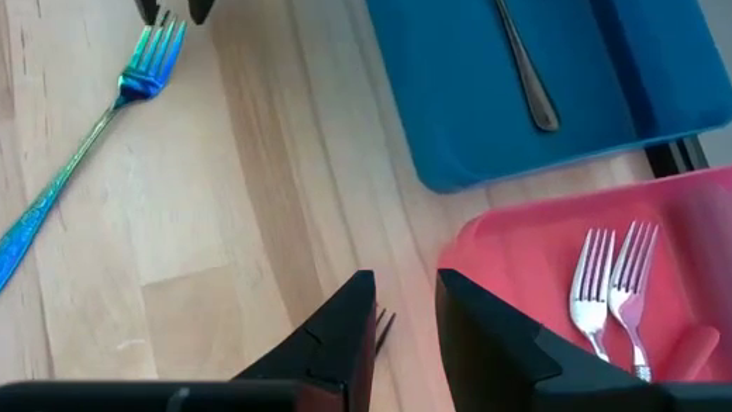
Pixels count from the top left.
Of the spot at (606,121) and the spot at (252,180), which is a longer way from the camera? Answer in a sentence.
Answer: The spot at (606,121) lies farther out.
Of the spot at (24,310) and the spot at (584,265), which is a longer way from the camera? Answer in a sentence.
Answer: The spot at (584,265) lies farther out.
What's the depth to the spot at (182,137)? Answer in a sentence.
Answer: It's about 26.0 centimetres away.
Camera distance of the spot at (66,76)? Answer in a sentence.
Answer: It's roughly 25.4 centimetres from the lens.
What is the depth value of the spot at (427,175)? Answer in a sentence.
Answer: It's about 26.8 centimetres away.
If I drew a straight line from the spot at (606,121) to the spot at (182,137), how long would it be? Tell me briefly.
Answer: About 27.9 centimetres, straight-line.
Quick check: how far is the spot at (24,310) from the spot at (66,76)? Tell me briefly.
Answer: Roughly 12.7 centimetres in a straight line.
